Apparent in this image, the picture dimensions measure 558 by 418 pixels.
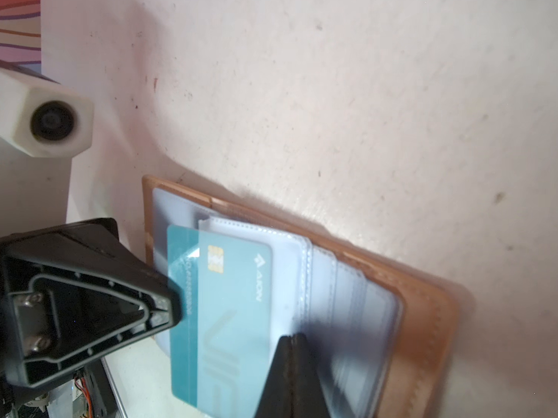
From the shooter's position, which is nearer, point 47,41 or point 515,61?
point 515,61

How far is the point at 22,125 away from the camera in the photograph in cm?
12.6

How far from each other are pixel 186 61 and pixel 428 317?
0.470 ft

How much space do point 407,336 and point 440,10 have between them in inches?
3.24

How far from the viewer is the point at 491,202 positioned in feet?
0.190

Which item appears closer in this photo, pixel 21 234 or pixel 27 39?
pixel 21 234

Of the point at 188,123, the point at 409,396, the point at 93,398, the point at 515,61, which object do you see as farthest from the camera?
the point at 93,398

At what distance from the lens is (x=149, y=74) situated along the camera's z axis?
0.507 ft

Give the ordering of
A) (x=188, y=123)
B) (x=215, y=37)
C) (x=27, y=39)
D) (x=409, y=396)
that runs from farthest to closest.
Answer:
(x=27, y=39), (x=188, y=123), (x=215, y=37), (x=409, y=396)

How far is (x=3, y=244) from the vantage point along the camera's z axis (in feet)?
0.424

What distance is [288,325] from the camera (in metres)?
0.096

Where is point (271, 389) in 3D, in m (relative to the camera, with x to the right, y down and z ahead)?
(-0.002, 0.044, 0.068)

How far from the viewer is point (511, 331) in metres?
0.059

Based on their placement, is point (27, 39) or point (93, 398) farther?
point (27, 39)

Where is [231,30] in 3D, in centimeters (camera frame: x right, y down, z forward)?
(-1.9, -6.9, 10.4)

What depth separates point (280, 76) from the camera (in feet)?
0.298

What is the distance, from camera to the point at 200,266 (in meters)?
0.118

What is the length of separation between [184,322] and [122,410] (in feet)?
0.767

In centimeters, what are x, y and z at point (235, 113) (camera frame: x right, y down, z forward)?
(-1.8, -3.8, 10.8)

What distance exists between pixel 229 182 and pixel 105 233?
0.088 meters

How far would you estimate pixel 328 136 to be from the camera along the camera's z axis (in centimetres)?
8.2

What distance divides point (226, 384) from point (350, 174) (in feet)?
0.340

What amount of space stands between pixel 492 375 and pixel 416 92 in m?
0.071
